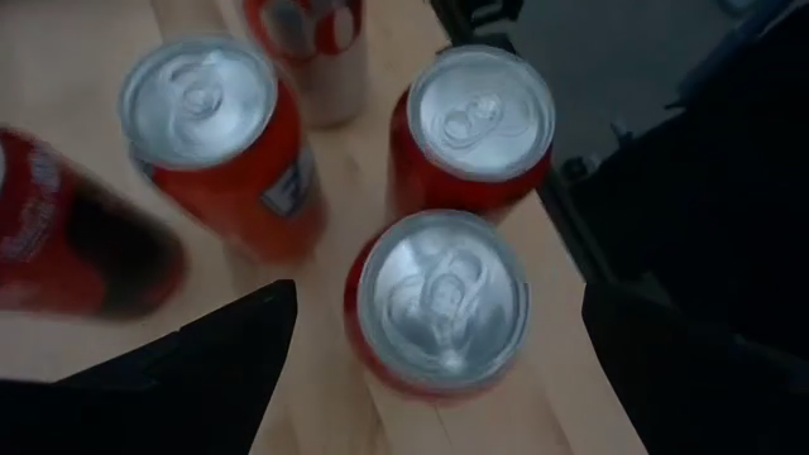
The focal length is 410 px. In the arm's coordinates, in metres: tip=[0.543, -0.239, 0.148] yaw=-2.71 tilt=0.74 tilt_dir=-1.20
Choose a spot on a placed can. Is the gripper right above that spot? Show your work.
Placed can: at (436, 297)
Where the gripper would land: (437, 315)
Gap right in the picture ≈ 0.000 m
Gap up in the picture ≈ 0.004 m
Picture right, in the arm's axes = (cos(yaw), sin(yaw)) = (cos(-2.71), sin(-2.71)) = (-0.908, -0.418)
Picture up, in the arm's axes = (-sin(yaw), cos(yaw)) = (0.418, -0.908)
Move = gap right × picture right + gap up × picture up = 0.000 × (-0.908, -0.418) + 0.004 × (0.418, -0.908) = (0.002, -0.004) m
Goal = tip + move = (0.543, -0.239) + (0.002, -0.004) = (0.545, -0.243) m
Distance to move = √(0.002² + (-0.004)²) = 0.004 m
Lined up (within 0.02 m)? 0.004 < 0.02, so yes
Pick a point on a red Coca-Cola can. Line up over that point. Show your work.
Red Coca-Cola can: at (473, 120)
Where the gripper would land: (437, 315)
Gap right in the picture ≈ 0.014 m
Gap up in the picture ≈ 0.069 m
Picture right, in the arm's axes = (cos(yaw), sin(yaw)) = (cos(-2.71), sin(-2.71)) = (-0.908, -0.418)
Picture up, in the arm's axes = (-sin(yaw), cos(yaw)) = (0.418, -0.908)
Move = gap right × picture right + gap up × picture up = 0.014 × (-0.908, -0.418) + 0.069 × (0.418, -0.908) = (0.016, -0.069) m
Goal = tip + move = (0.543, -0.239) + (0.016, -0.069) = (0.559, -0.308) m
Distance to move = √(0.016² + (-0.069)²) = 0.071 m
Lined up before moving (within 0.02 m)? 0.071 ≥ 0.02, so no
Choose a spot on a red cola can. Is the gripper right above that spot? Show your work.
Red cola can: at (91, 258)
Where the gripper would land: (437, 315)
Gap right in the picture ≈ -0.134 m
Gap up in the picture ≈ 0.027 m
Picture right, in the arm's axes = (cos(yaw), sin(yaw)) = (cos(-2.71), sin(-2.71)) = (-0.908, -0.418)
Picture up, in the arm's axes = (-sin(yaw), cos(yaw)) = (0.418, -0.908)
Move = gap right × picture right + gap up × picture up = -0.134 × (-0.908, -0.418) + 0.027 × (0.418, -0.908) = (0.133, 0.031) m
Goal = tip + move = (0.543, -0.239) + (0.133, 0.031) = (0.676, -0.208) m
Distance to move = √(0.133² + 0.031²) = 0.137 m
Lined up (within 0.02 m)? 0.137 ≥ 0.02, so no
